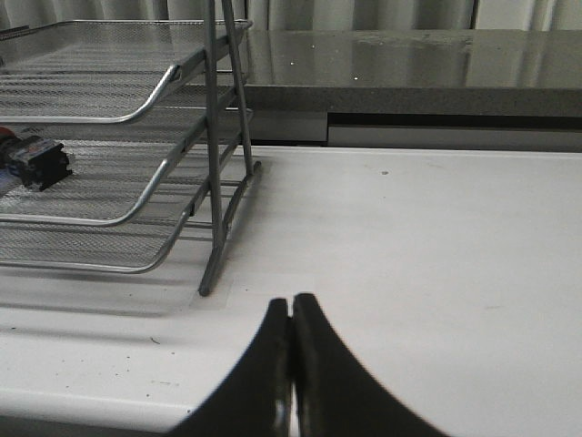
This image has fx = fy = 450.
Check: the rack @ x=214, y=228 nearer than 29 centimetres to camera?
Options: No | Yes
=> No
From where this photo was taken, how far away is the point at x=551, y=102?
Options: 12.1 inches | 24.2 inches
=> 24.2 inches
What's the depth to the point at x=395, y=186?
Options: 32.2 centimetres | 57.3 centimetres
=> 57.3 centimetres
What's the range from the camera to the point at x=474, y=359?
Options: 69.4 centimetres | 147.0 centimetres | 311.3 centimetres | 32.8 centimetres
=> 32.8 centimetres
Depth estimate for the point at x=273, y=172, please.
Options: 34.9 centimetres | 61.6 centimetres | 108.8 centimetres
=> 61.6 centimetres
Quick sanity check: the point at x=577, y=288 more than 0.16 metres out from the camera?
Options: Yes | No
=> Yes
